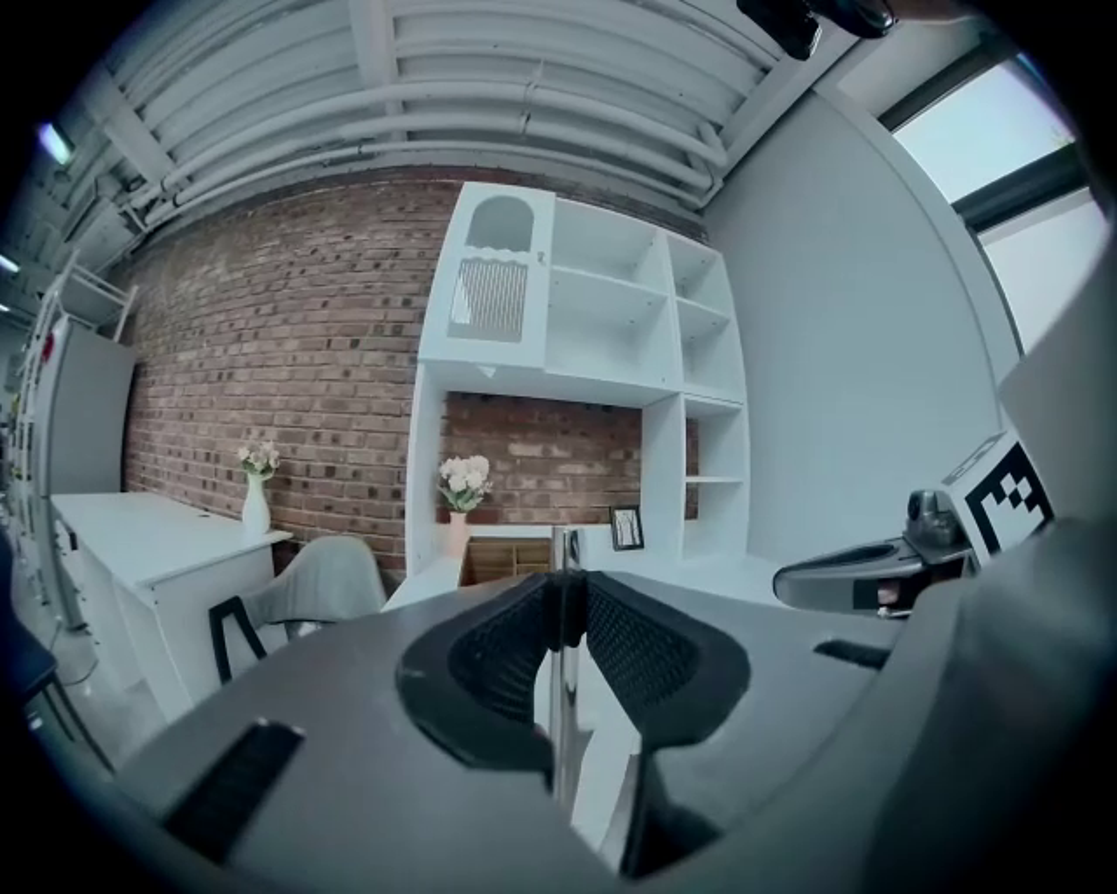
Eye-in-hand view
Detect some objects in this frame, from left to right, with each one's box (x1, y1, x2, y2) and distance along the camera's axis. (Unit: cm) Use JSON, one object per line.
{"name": "white desk", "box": [384, 524, 787, 611], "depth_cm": 57.0}
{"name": "white shelf cabinet", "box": [407, 183, 749, 574], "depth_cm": 63.2}
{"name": "white flower vase", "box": [447, 512, 469, 555], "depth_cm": 70.0}
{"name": "brown wooden crate", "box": [459, 538, 552, 585], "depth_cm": 49.8}

